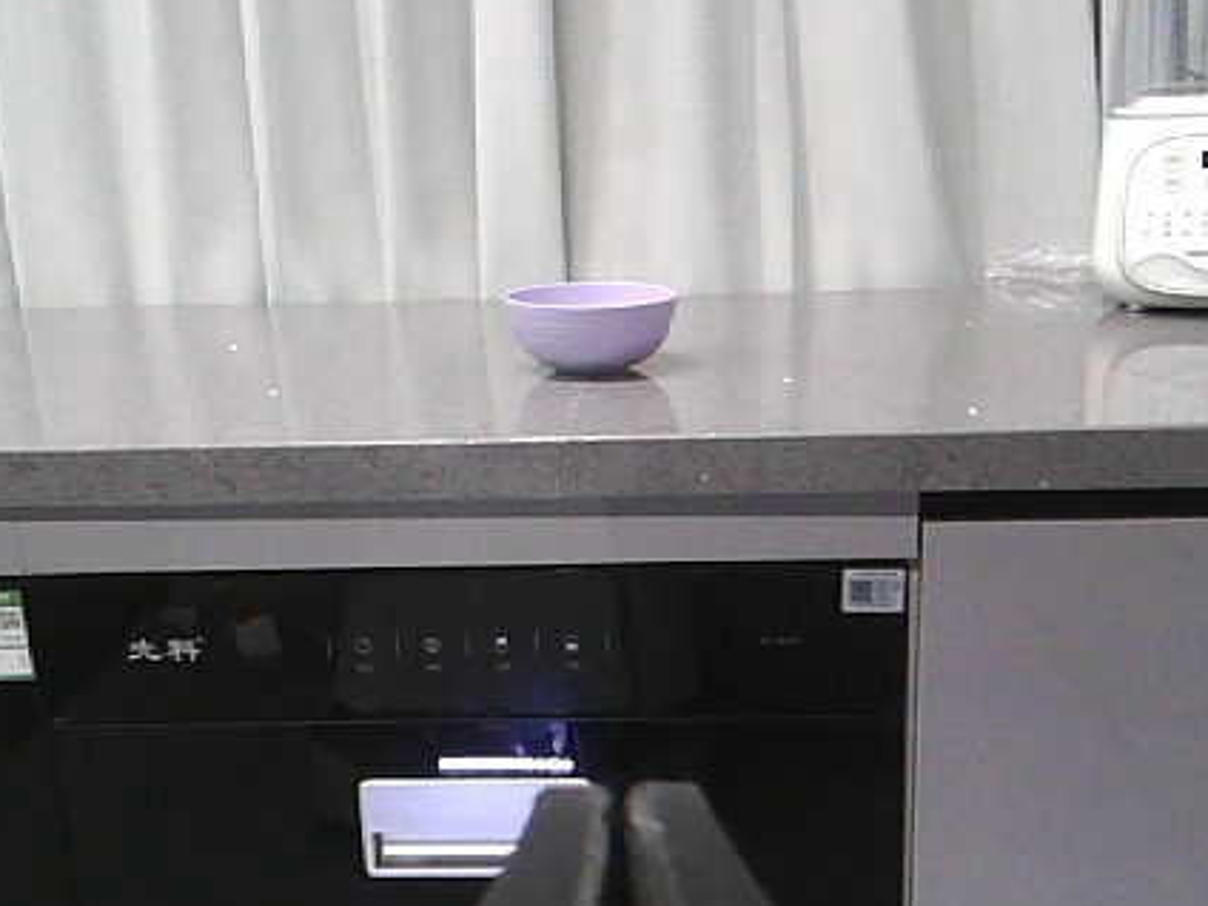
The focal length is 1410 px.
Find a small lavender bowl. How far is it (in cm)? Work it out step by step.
Location: (576, 326)
Endpoints: (514, 329), (668, 329)
Apparent size = 668 - 514 = 154 px
Actual size ~ 11.4 cm
Depth = focal length * actual size / apparent size = 1410 * 11.4 / 154 = 104.4 cm
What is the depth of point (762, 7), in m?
1.410
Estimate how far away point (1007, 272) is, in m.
1.464
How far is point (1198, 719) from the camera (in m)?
0.920
